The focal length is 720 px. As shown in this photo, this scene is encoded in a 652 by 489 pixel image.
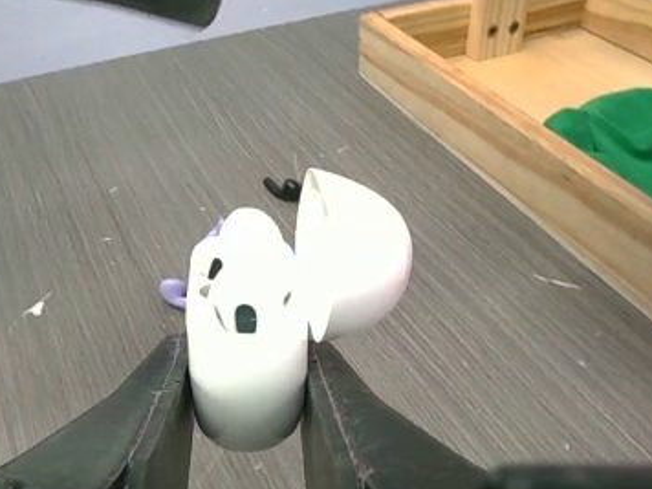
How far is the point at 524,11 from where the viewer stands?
625 millimetres

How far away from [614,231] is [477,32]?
28.1cm

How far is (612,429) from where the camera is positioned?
1.094 feet

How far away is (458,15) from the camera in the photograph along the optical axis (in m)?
0.617

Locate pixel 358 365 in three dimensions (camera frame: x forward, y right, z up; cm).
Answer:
(36.1, 1.6, -6.1)

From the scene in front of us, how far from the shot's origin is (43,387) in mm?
346

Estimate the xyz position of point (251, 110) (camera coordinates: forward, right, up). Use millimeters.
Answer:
(575, -60, 106)

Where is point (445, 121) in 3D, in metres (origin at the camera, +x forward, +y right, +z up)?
(0.519, 0.083, 0.086)

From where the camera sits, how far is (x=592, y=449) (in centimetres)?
32.5

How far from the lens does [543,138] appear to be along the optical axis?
0.438m

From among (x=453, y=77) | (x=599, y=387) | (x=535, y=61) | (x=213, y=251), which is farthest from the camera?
(x=535, y=61)

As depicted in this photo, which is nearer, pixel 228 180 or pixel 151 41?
pixel 228 180

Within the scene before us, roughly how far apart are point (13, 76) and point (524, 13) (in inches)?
18.59

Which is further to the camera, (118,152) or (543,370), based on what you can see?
(118,152)

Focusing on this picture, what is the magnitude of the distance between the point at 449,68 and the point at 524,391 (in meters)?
0.252

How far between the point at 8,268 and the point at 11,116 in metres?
0.203

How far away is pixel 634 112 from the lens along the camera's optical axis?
1.731 feet

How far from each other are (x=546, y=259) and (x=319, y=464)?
35.5cm

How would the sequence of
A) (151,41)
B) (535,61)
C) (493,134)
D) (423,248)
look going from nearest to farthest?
1. (423,248)
2. (493,134)
3. (535,61)
4. (151,41)

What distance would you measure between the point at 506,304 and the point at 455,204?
0.096 meters

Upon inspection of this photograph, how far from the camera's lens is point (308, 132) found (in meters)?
0.545

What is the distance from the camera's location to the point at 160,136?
1.784 feet
